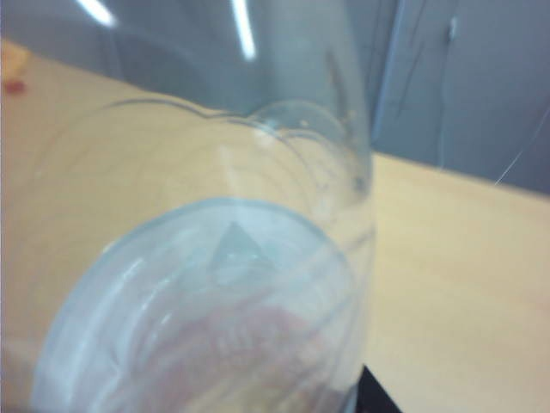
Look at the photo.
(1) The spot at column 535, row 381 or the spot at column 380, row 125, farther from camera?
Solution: spot at column 380, row 125
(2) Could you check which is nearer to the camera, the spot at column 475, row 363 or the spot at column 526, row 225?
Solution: spot at column 475, row 363
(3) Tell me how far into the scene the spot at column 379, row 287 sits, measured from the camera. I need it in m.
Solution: 0.349
